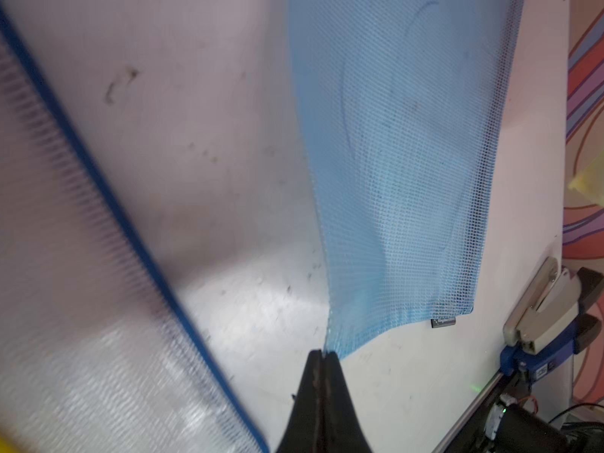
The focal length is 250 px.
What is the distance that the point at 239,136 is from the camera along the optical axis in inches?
5.01

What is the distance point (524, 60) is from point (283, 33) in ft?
0.913

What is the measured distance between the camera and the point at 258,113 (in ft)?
0.426

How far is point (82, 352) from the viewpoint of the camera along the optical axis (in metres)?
0.111

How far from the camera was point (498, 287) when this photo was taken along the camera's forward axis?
284mm

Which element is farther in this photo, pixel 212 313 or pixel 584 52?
pixel 584 52

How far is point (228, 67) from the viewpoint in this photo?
0.121 m

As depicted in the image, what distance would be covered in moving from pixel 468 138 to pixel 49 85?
25.4 cm

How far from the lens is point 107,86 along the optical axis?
0.102 m

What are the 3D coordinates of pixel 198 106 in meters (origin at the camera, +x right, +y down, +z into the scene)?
(-0.046, -0.051, 0.118)

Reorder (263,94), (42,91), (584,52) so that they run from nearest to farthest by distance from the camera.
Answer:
(42,91) < (263,94) < (584,52)

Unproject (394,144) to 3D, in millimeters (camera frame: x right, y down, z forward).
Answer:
(61, -51, 163)

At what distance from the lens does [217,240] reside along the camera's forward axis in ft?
0.426

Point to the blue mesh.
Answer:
[399, 157]

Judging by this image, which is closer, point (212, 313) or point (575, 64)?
point (212, 313)

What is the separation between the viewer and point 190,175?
0.394ft

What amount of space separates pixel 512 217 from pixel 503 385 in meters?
0.206

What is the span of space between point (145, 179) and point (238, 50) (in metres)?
0.070
